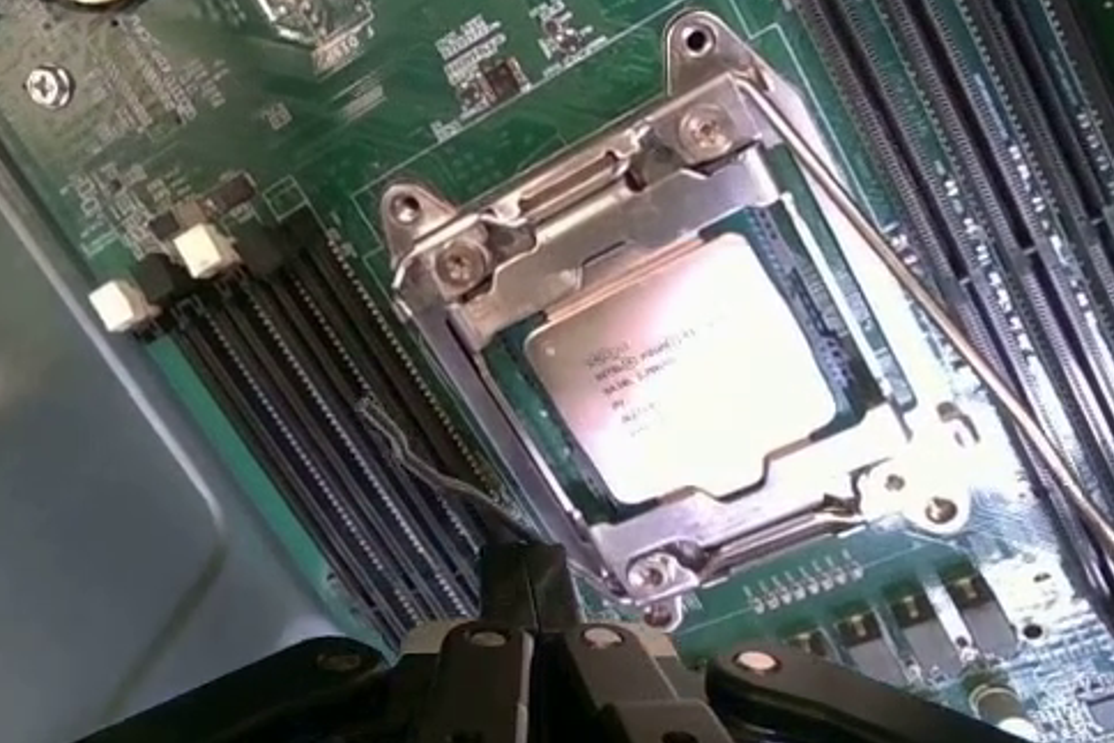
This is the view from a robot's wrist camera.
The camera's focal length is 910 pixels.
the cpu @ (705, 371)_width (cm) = 4.2
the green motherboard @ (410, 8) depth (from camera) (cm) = 15.0
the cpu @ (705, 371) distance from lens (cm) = 15.3
